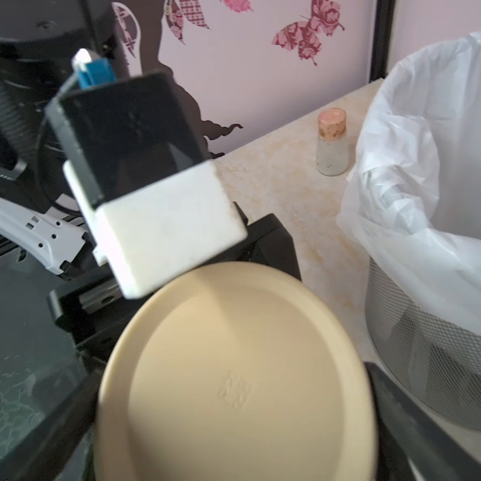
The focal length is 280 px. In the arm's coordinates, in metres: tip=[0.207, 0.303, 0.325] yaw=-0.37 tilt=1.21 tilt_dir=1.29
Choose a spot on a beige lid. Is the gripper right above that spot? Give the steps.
Beige lid: pixel (235, 393)
Going straight down, the gripper lands at: (238, 382)
Gap right in the image ≈ 0.004 m
Gap up in the image ≈ -0.008 m
Image right, in the arm's axes = (cos(yaw), sin(yaw)) = (cos(-0.37), sin(-0.37)) = (0.932, -0.362)
Image up, in the arm's axes = (-sin(yaw), cos(yaw)) = (0.362, 0.932)
Move = gap right × image right + gap up × image up = 0.004 × (0.932, -0.362) + (-0.008) × (0.362, 0.932) = (0.001, -0.009) m
Target = tip + move = (0.207, 0.303) + (0.001, -0.009) = (0.208, 0.294) m
Length of the move = √(0.001² + (-0.009)²) = 0.009 m
Lined up (within 0.02 m)? 0.009 < 0.02, so yes
